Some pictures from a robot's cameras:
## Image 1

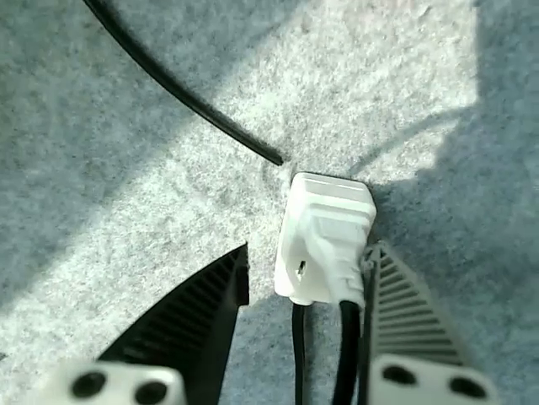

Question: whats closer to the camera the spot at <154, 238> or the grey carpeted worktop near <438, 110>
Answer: grey carpeted worktop near <438, 110>

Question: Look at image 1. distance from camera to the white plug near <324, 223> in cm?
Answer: 12.8

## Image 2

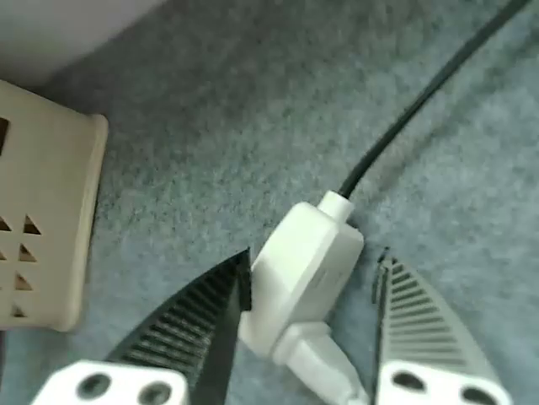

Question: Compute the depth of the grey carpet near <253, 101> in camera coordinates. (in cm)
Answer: 18.1

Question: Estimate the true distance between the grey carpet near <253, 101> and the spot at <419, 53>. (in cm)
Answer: 7.6

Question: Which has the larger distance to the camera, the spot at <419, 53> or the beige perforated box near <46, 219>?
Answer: beige perforated box near <46, 219>

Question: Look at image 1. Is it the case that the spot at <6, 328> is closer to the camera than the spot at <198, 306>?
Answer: nope

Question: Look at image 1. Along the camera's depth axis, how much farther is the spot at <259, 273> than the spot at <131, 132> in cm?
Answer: 3.0

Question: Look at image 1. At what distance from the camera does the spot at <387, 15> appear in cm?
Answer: 12.0

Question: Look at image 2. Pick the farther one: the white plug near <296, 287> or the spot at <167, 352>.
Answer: white plug near <296, 287>

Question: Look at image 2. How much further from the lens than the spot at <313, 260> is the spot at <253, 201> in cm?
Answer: 5.2

